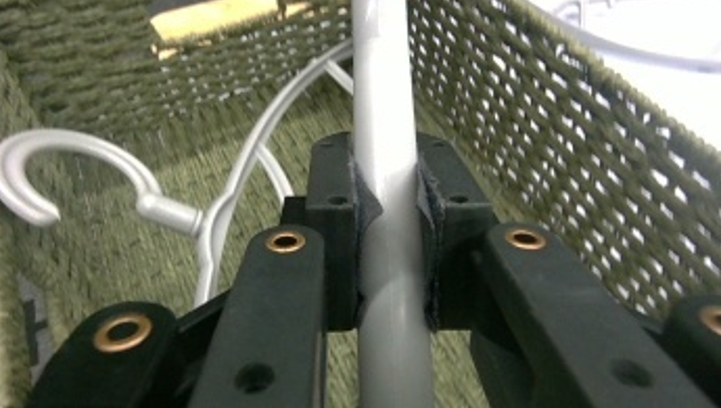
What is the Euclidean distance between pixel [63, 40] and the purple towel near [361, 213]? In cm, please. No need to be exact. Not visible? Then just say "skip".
skip
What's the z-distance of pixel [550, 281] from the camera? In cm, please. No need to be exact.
7 centimetres.
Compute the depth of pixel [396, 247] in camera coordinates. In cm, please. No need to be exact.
10 centimetres.
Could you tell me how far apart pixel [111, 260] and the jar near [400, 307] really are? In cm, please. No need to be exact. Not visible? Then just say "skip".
skip
